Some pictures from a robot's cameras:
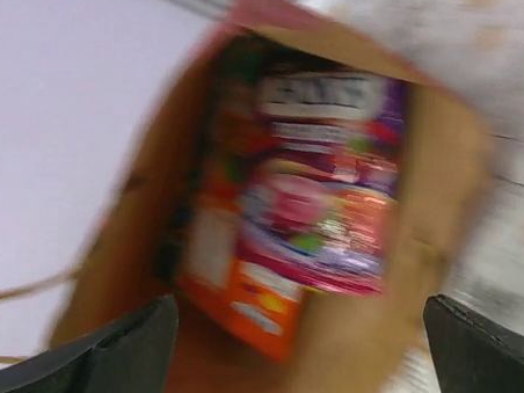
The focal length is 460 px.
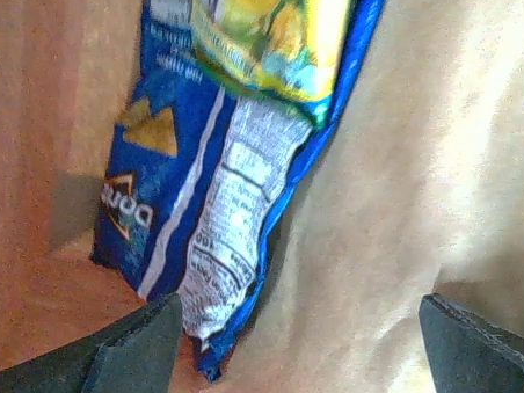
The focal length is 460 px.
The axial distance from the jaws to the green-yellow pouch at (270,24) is 12 centimetres.
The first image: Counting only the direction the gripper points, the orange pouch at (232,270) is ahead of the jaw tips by 16 centimetres.
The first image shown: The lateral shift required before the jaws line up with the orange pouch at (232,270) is 6 centimetres to the left.
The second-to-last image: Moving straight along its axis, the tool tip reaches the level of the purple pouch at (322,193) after 15 centimetres.
